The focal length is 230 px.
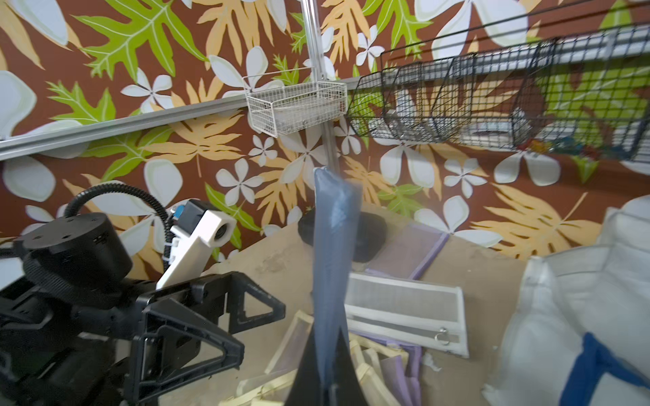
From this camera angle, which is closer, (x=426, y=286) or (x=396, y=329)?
(x=396, y=329)

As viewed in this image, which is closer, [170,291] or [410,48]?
[170,291]

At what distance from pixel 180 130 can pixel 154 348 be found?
553 mm

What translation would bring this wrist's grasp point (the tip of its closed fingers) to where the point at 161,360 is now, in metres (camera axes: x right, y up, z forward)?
(-0.125, -0.063, 0.080)

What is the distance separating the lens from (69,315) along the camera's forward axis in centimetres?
23.1

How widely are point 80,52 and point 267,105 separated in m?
0.366

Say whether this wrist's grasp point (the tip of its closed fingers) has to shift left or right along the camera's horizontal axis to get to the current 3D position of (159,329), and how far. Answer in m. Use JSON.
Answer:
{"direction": "left", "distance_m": 0.124}

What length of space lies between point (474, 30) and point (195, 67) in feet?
2.043

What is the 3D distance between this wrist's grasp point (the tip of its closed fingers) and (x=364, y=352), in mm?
318

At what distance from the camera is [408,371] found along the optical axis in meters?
0.350

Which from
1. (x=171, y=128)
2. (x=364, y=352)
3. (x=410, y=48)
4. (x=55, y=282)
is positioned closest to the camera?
(x=55, y=282)

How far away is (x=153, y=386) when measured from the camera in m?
0.173

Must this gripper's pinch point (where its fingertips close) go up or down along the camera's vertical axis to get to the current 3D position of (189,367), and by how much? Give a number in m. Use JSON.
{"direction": "down", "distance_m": 0.070}

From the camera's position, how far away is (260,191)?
2.542 ft

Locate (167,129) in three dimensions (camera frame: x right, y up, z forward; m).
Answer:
(-0.391, 0.170, 0.571)

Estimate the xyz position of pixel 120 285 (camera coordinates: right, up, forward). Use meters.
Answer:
(-0.207, -0.078, 0.231)

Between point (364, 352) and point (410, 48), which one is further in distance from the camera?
point (410, 48)

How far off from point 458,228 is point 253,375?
0.576 meters

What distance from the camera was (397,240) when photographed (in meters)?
0.630

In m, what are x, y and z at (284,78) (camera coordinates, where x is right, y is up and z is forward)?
(-0.124, 0.365, 0.722)

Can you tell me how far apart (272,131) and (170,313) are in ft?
1.646

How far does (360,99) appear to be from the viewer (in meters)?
0.699

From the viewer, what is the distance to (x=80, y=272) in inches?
8.08

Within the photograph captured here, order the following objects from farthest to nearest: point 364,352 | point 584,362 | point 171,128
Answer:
point 171,128 > point 364,352 > point 584,362

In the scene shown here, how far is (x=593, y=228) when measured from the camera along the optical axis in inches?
16.15

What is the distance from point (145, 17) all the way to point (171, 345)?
634 millimetres

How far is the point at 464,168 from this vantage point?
1.796ft
